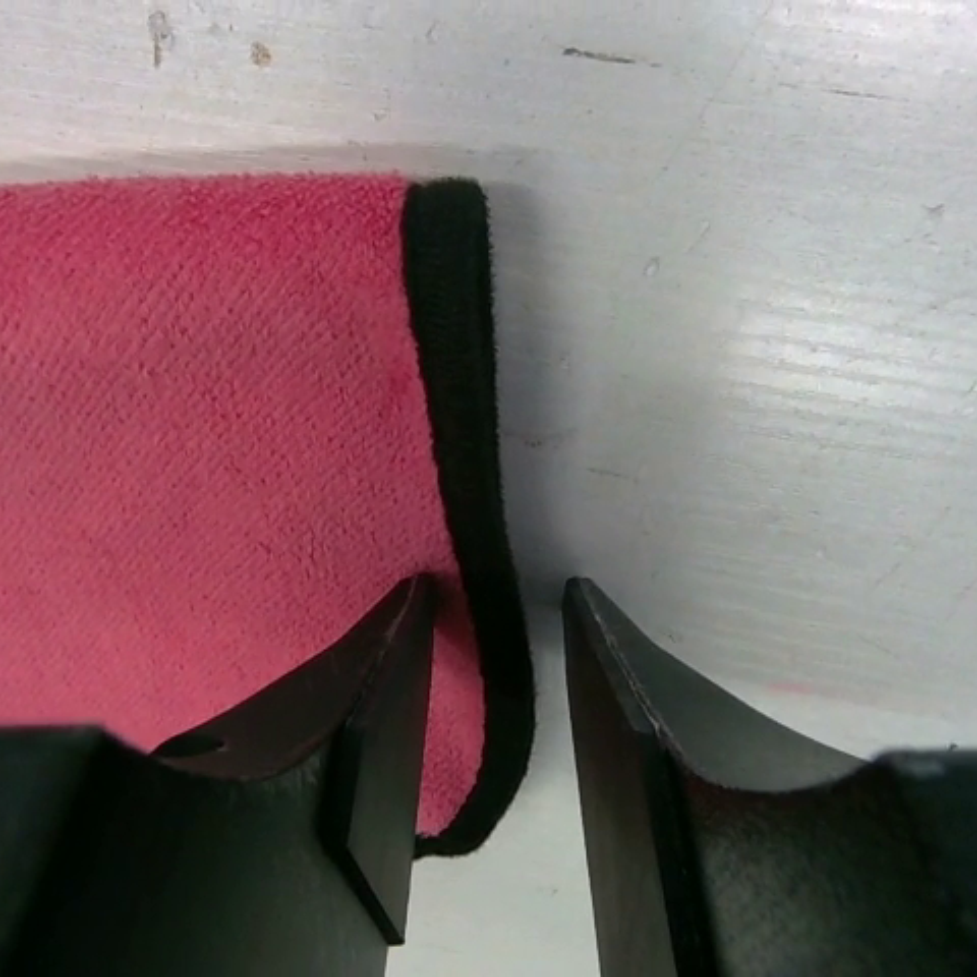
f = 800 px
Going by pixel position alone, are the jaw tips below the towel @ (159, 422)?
yes

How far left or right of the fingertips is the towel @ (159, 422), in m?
0.058 m left

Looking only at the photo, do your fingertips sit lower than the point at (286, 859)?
no

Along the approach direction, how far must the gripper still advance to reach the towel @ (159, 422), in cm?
1.6 cm

